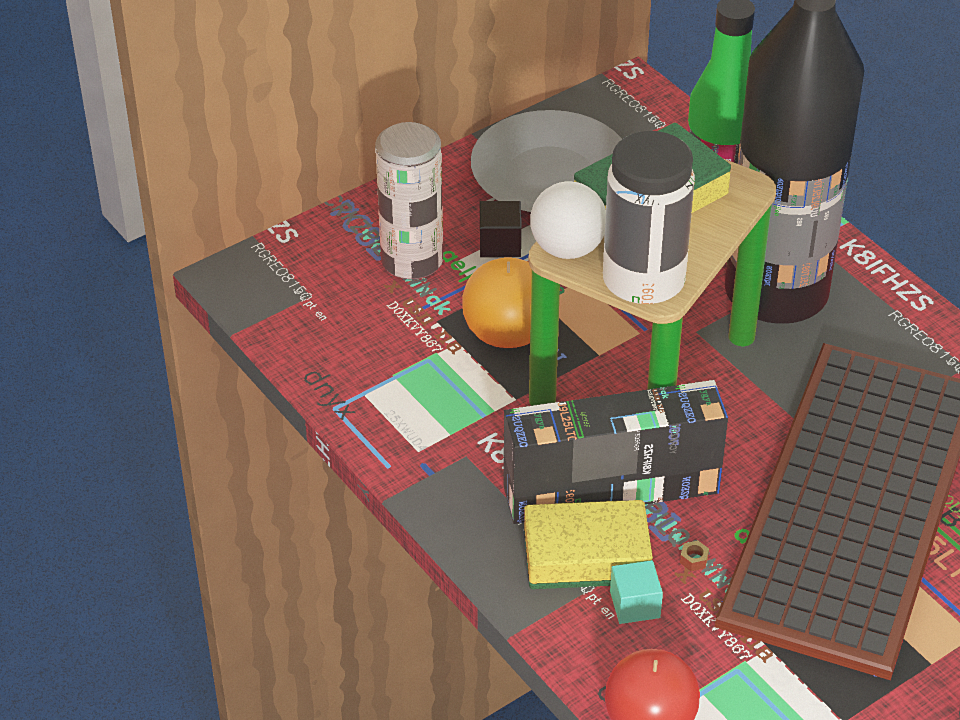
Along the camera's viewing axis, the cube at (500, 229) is 5.9 feet out.
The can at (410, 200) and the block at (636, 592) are 1.3 feet apart.
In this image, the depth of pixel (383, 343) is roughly 5.8 feet.
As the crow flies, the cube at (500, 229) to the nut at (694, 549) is 1.2 feet.
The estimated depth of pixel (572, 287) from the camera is 5.2 feet.
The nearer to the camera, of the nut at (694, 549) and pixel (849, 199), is the nut at (694, 549).
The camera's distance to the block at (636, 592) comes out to 5.1 feet.
